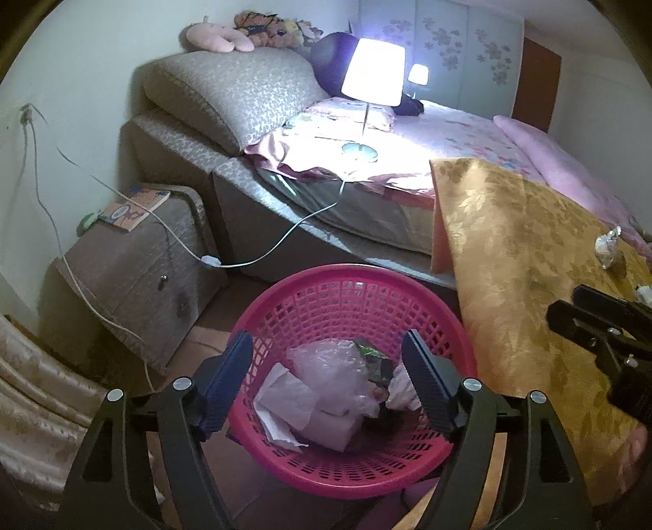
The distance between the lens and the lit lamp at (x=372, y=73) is 19.1 inches.
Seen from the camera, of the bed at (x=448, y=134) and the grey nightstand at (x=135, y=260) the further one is the bed.
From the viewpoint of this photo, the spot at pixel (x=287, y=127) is 30.8 inches away.
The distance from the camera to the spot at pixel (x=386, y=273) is 9.7 inches.
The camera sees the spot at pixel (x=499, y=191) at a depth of 10.4 inches.
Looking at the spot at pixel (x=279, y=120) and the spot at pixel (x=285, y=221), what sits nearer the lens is the spot at pixel (x=285, y=221).
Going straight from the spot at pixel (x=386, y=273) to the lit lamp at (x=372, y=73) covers 22.0 inches.
